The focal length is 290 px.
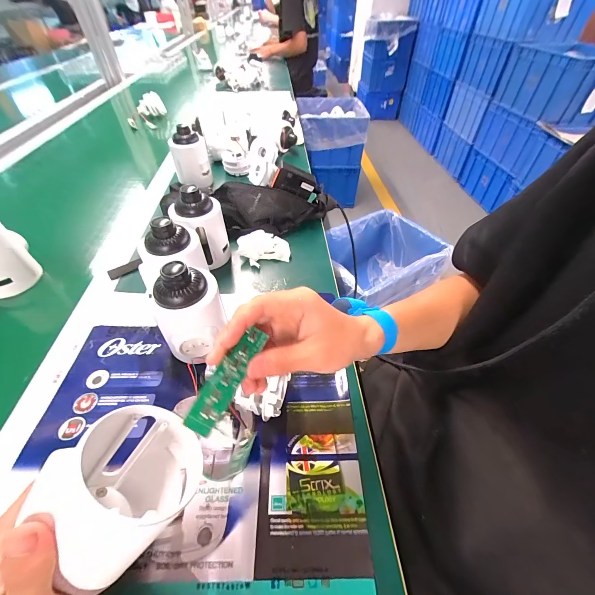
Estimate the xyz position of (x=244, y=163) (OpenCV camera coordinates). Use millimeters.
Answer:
(-132, -333, 712)

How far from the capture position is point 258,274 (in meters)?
0.472

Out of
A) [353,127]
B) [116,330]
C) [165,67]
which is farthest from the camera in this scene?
[353,127]

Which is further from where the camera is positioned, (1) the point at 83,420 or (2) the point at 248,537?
(1) the point at 83,420

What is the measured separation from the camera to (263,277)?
464mm

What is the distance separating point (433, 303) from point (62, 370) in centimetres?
43.0

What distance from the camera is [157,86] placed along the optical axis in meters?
1.357

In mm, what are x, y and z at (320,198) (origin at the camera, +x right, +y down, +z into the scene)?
(46, -200, 574)

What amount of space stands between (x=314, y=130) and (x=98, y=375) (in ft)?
6.126

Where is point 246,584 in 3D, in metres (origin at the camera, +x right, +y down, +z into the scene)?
(-0.040, 0.222, 0.221)

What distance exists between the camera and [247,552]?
23.3 centimetres

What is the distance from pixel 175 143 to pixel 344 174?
65.29 inches

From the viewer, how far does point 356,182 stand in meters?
2.142

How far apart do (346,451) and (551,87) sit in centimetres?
205.5

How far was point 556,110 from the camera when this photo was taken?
1.466 m

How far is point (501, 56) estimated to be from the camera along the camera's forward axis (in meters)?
1.686

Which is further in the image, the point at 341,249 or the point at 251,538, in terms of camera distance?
the point at 341,249

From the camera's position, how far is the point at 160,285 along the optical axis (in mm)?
292

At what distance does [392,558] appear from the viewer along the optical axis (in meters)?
0.232

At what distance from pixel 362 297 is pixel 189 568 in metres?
0.968

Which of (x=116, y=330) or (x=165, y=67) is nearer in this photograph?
(x=116, y=330)

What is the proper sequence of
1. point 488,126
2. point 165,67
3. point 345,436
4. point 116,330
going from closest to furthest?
point 345,436, point 116,330, point 165,67, point 488,126

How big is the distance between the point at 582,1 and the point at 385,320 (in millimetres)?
2301
